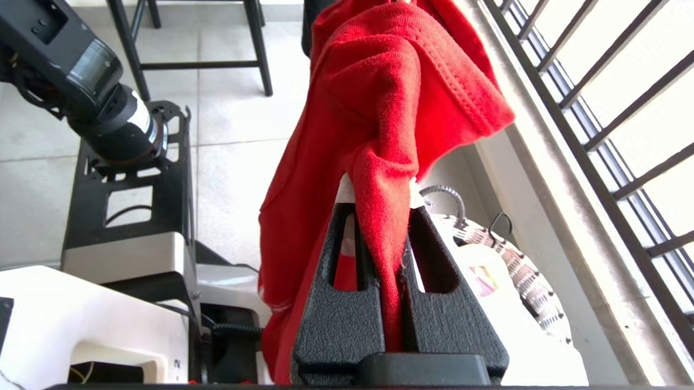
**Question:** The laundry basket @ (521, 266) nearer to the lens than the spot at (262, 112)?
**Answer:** Yes

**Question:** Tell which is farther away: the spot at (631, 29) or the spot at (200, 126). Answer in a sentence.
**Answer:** Comparing the spot at (200, 126) and the spot at (631, 29), the more distant object is the spot at (200, 126).

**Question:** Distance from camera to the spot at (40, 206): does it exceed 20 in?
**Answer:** Yes

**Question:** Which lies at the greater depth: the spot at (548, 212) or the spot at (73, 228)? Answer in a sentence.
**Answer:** Between the spot at (548, 212) and the spot at (73, 228), the one lying at greater depth is the spot at (548, 212).

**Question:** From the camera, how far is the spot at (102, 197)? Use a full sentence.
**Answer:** The distance from the camera to the spot at (102, 197) comes out to 19.2 in.

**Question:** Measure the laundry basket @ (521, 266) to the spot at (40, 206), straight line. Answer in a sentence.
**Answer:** The estimated distance from the spot at (40, 206) to the laundry basket @ (521, 266) is 49.7 in.

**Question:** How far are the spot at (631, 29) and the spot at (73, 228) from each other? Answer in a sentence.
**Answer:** The segment joining the spot at (631, 29) and the spot at (73, 228) has a length of 39.2 in.

